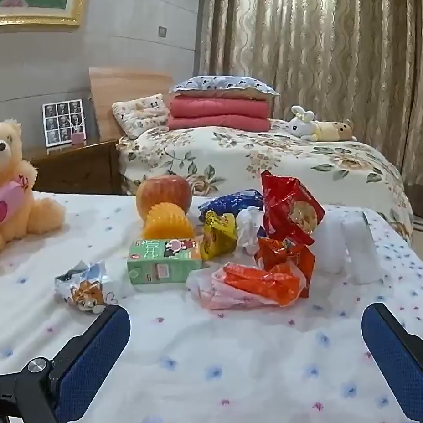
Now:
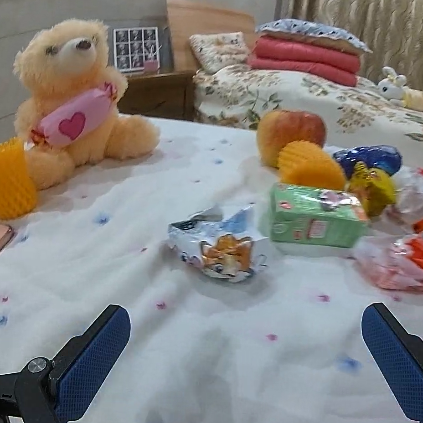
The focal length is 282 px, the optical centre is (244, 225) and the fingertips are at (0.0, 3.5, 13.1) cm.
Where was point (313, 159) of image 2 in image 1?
[161, 219]
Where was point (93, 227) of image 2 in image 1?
[16, 286]
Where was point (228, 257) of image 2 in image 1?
[86, 295]
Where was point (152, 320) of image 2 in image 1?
[44, 338]
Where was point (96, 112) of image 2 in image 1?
[14, 199]
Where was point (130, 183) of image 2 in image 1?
[42, 253]
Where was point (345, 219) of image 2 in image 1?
[180, 260]
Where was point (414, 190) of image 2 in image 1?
[251, 225]
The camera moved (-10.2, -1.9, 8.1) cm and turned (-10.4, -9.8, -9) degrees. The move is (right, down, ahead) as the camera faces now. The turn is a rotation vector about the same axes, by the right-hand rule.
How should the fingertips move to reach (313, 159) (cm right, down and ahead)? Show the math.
In image 1: (161, 219)
Lens distortion: small
Without the rotation = (161, 219) rotated by (10.4, 9.8, 9) degrees = (216, 159)
Parallax in x = 216 - 313 = -97 px
Pixels from centre = 216 - 244 = -28 px
Depth = (focal length * move right - pixels from centre * move ahead) / parallax = (282 * (-10.2) - (-28) * 8.1) / (-97) = (-2876.4 - (-226.8)) / (-97) = -2649.6 / (-97) = 27.3 cm
Right of the camera ≈ 7.0 cm
Down from the camera ≈ -6.6 cm
From the fingertips = (right, down, depth) - fingertips = (7.0, -6.6, 27.3) - (0.0, 3.5, 13.1) = (7.0, -10.1, 14.2) cm
If I closed now, would that point be between the fingertips? no
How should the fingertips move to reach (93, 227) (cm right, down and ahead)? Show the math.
In image 1: (16, 286)
Lens distortion: too large to triangulate
Depth ≈ 22.0 cm
Right of the camera ≈ -13.1 cm
Down from the camera ≈ 0.2 cm
From the fingertips = (right, down, depth) - fingertips = (-13.1, 0.2, 22.0) - (0.0, 3.5, 13.1) = (-13.1, -3.3, 8.9) cm
If I closed now, would that point be between the fingertips? no
